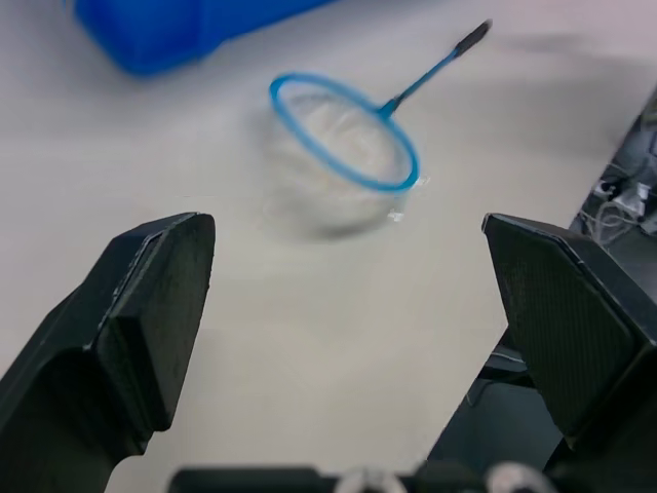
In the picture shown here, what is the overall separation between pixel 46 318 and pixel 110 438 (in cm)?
2.1

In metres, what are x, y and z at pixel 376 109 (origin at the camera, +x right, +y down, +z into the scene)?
(0.027, -0.072, 0.212)

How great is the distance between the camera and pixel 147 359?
0.061 meters

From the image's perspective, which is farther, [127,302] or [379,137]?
[379,137]

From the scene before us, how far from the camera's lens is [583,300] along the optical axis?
0.062 m

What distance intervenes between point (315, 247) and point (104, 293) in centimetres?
11.5

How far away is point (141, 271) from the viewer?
2.46 inches

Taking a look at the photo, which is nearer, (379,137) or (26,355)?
(26,355)

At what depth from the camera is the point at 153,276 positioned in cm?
6.3

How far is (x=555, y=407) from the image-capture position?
72 mm

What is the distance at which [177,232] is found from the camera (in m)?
0.073

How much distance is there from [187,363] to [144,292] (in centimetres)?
2.4

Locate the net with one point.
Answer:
[343,134]

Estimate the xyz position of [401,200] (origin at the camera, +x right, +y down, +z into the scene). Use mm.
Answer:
(36, -22, 191)

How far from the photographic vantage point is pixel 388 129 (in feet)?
0.683

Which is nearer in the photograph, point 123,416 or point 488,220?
point 123,416

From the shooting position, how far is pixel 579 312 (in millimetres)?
63
